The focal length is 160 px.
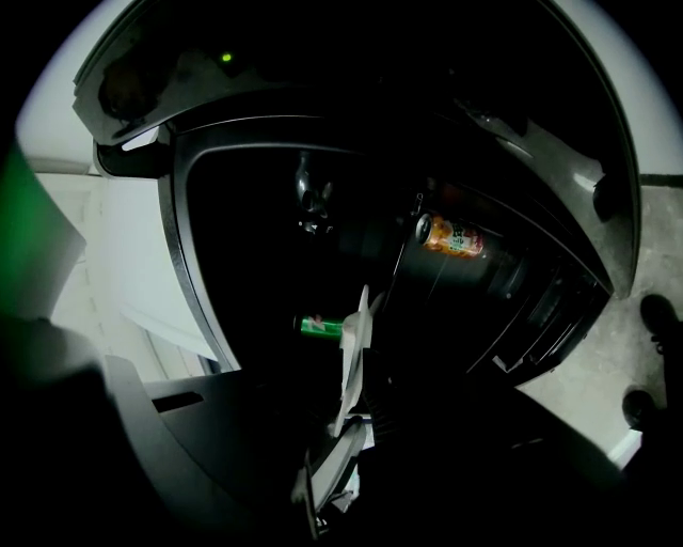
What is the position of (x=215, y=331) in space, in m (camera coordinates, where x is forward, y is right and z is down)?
(0.119, -0.122, 0.054)

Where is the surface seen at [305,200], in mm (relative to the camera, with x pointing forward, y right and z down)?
(102, -29, -49)

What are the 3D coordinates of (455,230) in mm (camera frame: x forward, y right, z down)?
(220, 167, -67)

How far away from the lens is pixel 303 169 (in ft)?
0.296

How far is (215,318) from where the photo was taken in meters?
0.111

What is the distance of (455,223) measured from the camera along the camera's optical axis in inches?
8.69

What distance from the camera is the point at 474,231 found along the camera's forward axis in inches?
8.71

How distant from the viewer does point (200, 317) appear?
11.1cm

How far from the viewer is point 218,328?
0.382 ft

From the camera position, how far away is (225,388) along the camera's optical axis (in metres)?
0.046

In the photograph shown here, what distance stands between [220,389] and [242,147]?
0.105m

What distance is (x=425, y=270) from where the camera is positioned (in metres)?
0.368

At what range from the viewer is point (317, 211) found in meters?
0.112
